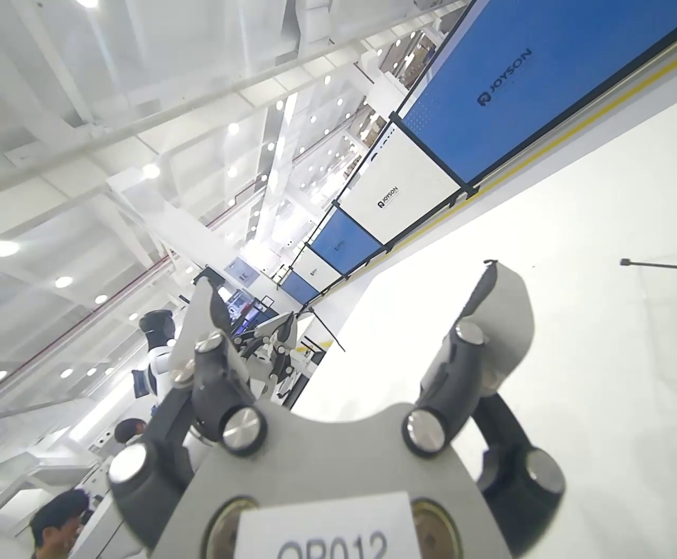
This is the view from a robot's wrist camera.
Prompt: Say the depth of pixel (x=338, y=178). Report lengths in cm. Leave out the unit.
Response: 808.2

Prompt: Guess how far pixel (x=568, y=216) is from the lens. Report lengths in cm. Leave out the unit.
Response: 30.5

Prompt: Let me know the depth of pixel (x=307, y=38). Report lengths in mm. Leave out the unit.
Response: 6245

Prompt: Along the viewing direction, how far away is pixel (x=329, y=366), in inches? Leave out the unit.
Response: 24.7

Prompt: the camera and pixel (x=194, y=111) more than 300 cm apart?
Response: Yep.

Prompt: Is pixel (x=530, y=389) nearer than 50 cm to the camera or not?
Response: Yep.

